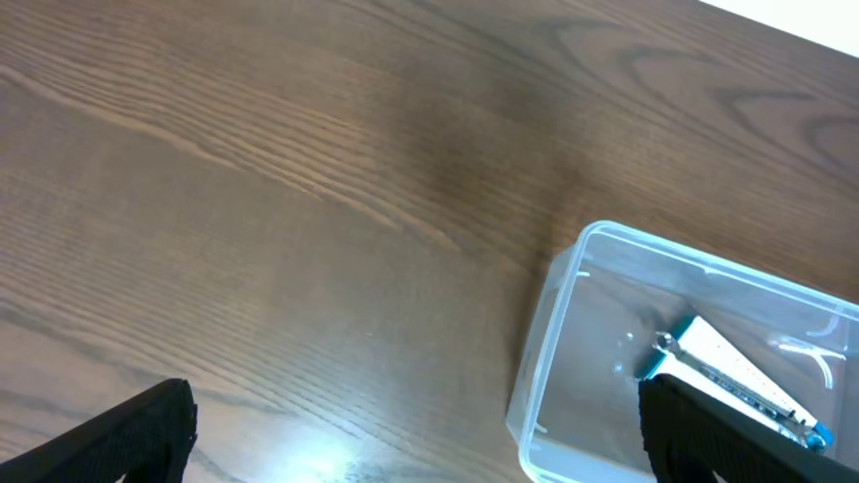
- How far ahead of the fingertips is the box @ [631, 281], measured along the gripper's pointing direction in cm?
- Something like 27.5 cm.
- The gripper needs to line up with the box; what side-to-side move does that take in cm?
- Just about 18.4 cm to the right.
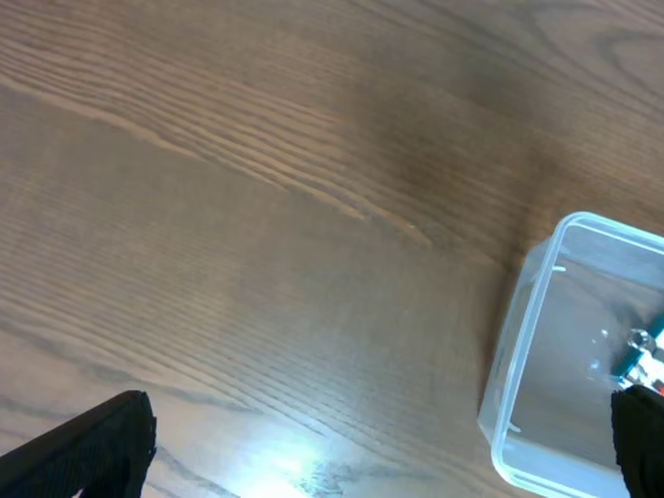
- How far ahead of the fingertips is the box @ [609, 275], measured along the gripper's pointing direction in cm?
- Something like 27.8 cm.
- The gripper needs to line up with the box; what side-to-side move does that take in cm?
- Just about 18.7 cm to the right.
